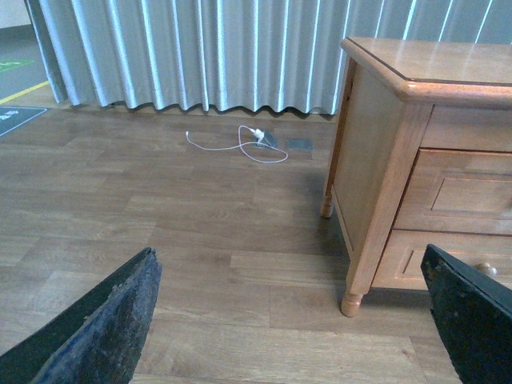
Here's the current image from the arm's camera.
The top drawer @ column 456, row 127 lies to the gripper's right.
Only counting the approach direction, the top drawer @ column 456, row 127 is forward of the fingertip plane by 337 millimeters.
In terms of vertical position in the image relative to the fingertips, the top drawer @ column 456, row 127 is further up.
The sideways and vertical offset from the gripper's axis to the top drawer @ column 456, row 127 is 261 millimeters right and 66 millimeters down.
